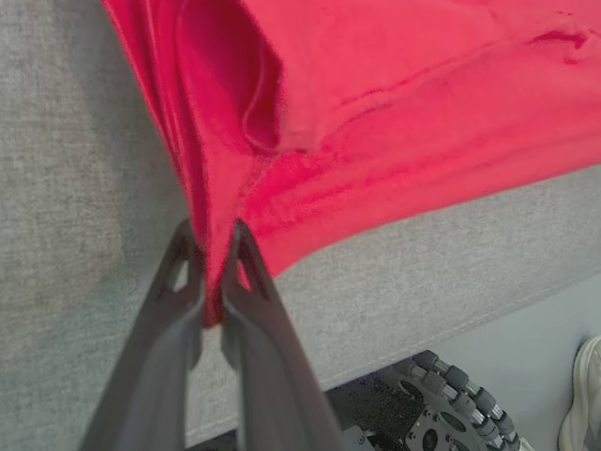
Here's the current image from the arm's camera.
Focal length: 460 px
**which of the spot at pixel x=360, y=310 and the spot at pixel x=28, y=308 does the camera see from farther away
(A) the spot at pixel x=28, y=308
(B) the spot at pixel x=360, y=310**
(B) the spot at pixel x=360, y=310

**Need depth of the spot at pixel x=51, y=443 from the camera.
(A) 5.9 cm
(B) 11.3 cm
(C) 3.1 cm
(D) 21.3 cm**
(B) 11.3 cm

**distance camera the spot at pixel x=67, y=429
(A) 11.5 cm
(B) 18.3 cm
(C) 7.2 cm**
(A) 11.5 cm

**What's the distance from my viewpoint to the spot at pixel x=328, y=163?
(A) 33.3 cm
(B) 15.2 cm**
(B) 15.2 cm

